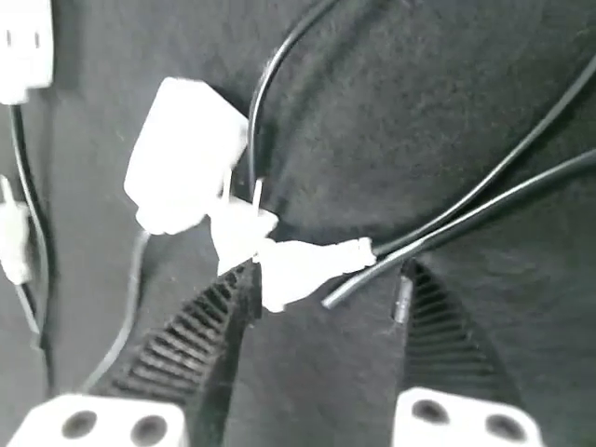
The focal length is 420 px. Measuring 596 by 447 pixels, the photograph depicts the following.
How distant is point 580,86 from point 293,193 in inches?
3.46

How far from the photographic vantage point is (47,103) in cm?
20.1

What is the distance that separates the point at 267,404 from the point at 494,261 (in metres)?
0.114

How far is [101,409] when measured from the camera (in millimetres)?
75

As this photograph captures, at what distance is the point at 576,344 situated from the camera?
0.121m

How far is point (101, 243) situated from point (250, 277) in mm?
119

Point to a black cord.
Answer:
(265, 78)

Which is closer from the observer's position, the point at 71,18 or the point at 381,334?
the point at 381,334

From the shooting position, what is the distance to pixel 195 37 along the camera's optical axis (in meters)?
0.154

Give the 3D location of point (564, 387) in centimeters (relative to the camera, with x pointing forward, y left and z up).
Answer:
(12.5, -8.1, -5.1)

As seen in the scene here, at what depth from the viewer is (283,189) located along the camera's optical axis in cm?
15.3

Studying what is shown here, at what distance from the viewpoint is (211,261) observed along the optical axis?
0.580 ft

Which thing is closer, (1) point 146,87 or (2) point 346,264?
(2) point 346,264

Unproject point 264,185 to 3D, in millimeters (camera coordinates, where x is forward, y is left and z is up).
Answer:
(156, 11, 12)

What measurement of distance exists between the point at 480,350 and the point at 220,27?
0.128 metres

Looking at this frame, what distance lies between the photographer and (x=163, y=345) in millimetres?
93

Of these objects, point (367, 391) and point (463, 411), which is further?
point (367, 391)

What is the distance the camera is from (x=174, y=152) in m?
0.148
